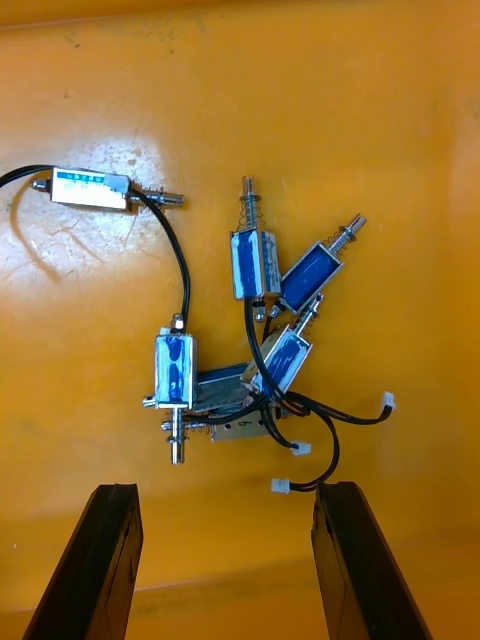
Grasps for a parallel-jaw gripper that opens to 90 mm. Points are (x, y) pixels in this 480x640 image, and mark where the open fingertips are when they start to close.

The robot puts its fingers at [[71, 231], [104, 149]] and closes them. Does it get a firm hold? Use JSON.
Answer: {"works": true}

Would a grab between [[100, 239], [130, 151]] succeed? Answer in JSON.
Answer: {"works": true}

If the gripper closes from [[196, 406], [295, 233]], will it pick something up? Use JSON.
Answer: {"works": false, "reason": "finger_hits_object"}

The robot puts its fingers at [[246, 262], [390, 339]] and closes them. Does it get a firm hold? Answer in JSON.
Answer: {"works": false, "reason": "finger_hits_object"}

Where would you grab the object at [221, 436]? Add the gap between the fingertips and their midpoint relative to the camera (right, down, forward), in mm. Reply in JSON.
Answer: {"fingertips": [[155, 273], [327, 368]], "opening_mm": 89, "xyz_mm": [6, 5, 175]}

